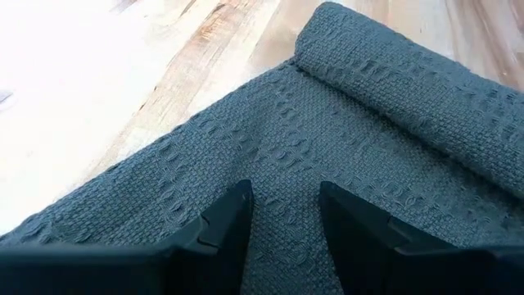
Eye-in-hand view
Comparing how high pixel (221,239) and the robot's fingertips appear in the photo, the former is lower.
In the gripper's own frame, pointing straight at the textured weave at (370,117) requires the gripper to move up.
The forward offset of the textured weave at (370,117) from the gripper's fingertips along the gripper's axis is 4.7cm.
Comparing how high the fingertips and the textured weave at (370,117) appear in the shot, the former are lower.
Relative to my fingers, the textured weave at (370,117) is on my right.
